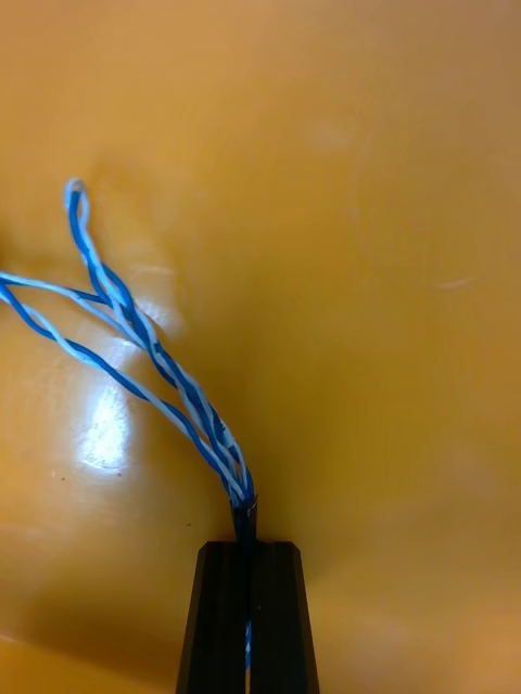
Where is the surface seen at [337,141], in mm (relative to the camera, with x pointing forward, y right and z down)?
(71, 14, -34)

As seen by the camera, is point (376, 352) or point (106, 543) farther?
point (106, 543)

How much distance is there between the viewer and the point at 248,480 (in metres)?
0.10

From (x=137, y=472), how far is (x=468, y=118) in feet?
0.31

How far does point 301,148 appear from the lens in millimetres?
72

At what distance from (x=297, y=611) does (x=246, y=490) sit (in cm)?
2.6

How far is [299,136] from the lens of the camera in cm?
7.2

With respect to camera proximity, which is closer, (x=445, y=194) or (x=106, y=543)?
(x=445, y=194)

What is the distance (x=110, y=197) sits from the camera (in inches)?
3.05

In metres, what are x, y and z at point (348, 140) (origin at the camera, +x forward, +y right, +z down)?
(0.071, 0.016, -0.035)

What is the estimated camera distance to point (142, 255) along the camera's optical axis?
0.08 metres

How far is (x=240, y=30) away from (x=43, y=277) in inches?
2.20

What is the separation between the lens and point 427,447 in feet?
0.30

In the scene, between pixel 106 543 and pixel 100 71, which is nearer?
pixel 100 71

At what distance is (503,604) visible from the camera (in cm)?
10.4

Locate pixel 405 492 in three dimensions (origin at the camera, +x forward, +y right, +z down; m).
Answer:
(0.095, 0.034, 0.033)

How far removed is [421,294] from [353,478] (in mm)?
43

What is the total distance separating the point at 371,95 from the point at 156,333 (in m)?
0.06

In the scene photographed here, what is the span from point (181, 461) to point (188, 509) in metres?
0.01

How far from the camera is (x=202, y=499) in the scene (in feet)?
0.33

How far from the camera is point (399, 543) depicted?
0.10 m
